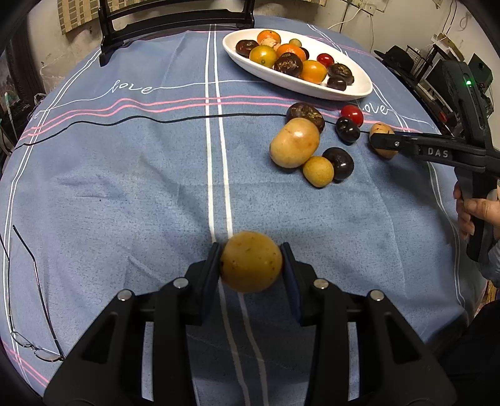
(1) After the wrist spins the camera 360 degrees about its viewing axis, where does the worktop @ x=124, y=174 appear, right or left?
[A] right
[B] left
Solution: [B]
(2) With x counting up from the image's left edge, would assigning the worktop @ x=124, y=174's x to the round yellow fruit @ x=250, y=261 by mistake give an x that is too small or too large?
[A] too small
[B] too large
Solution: [A]
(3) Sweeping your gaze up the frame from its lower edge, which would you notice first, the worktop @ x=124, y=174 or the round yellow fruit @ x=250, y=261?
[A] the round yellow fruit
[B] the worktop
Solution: [A]
